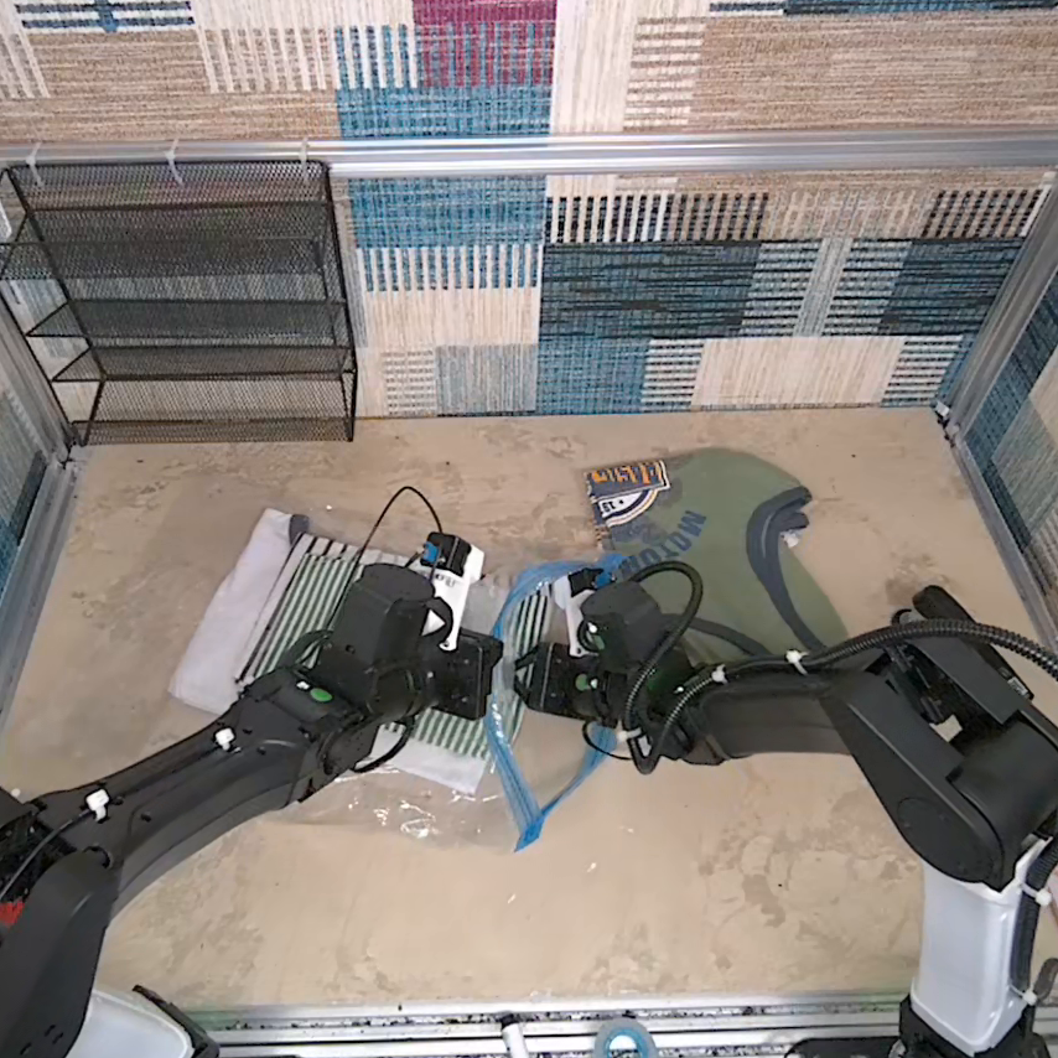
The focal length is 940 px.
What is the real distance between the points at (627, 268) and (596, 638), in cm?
49.9
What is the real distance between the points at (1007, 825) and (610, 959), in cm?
41.8
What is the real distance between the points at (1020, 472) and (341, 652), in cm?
90.5
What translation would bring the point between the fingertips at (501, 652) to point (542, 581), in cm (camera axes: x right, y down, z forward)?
4.0, -6.3, 2.9
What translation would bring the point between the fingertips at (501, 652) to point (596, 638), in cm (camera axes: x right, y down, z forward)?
8.0, -2.1, -6.2
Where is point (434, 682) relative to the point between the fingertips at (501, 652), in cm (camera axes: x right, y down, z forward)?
-5.6, 0.6, -11.9
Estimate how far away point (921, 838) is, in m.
0.54
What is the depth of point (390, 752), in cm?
77.8
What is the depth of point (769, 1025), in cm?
81.8
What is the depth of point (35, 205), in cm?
97.1
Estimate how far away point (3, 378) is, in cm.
114.0
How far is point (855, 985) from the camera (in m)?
0.81
